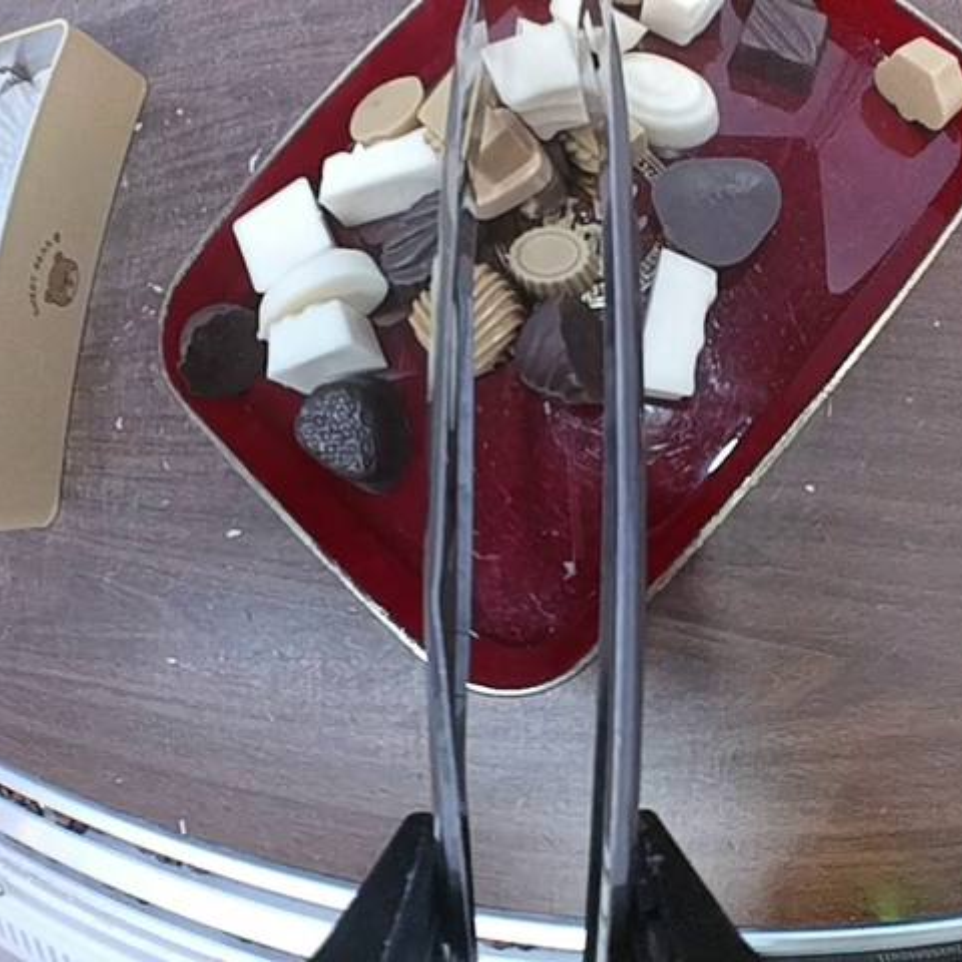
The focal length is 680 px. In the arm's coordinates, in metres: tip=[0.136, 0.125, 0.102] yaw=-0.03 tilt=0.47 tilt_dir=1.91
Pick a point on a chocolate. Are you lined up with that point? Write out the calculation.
Chocolate: at (343, 299)
Going straight down, the gripper lands at: (591, 675)
Gap right in the image: about -0.063 m
Gap up in the image: about 0.106 m
Image right, in the arm's axes = (cos(yaw), sin(yaw)) = (cos(-0.03), sin(-0.03)) = (1.000, -0.030)
Image up, in the arm's axes = (-sin(yaw), cos(yaw)) = (0.030, 1.000)
Move = gap right * image right + gap up * image up = -0.063 * (1.000, -0.030) + 0.106 * (0.030, 1.000) = (-0.060, 0.108) m
Goal = tip + move = (0.136, 0.125) + (-0.060, 0.108) = (0.076, 0.233) m
Length of the move = sqrt((-0.060)^2 + 0.108^2) = 0.124 m
Lined up (within 0.02 m)? 0.124 >= 0.02, so no
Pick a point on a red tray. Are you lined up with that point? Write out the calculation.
Red tray: at (834, 221)
Going straight down, the gripper lands at: (591, 675)
Gap right in the image: about 0.075 m
Gap up in the image: about 0.127 m
Image right, in the arm's axes = (cos(yaw), sin(yaw)) = (cos(-0.03), sin(-0.03)) = (1.000, -0.030)
Image up, in the arm's axes = (-sin(yaw), cos(yaw)) = (0.030, 1.000)
Move = gap right * image right + gap up * image up = 0.075 * (1.000, -0.030) + 0.127 * (0.030, 1.000) = (0.079, 0.125) m
Goal = tip + move = (0.136, 0.125) + (0.079, 0.125) = (0.215, 0.250) m
Length of the move = sqrt(0.079^2 + 0.125^2) = 0.148 m
Lined up (within 0.02 m)? 0.148 >= 0.02, so no
